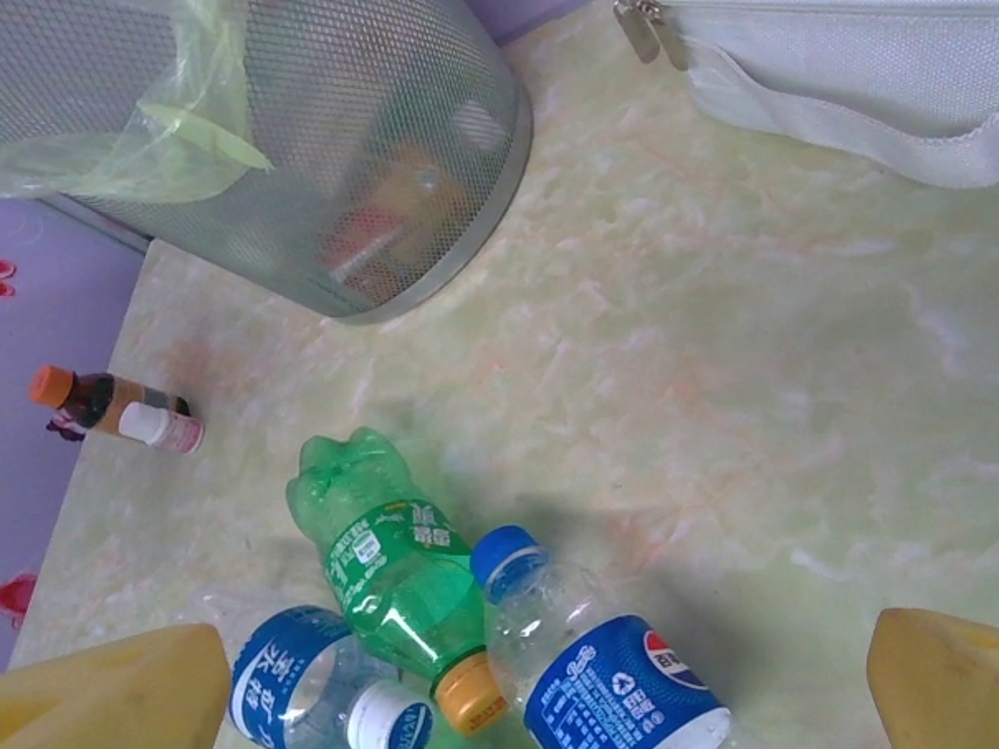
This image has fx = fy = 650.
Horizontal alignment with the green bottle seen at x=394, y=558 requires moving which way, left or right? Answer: left
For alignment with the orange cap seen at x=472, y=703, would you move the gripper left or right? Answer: left
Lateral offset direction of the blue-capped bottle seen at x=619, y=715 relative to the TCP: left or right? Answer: right
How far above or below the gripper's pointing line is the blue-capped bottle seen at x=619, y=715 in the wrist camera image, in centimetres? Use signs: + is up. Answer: -9.8
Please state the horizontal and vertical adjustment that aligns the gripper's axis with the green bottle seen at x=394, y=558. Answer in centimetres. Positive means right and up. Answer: (-6.0, -10.0)
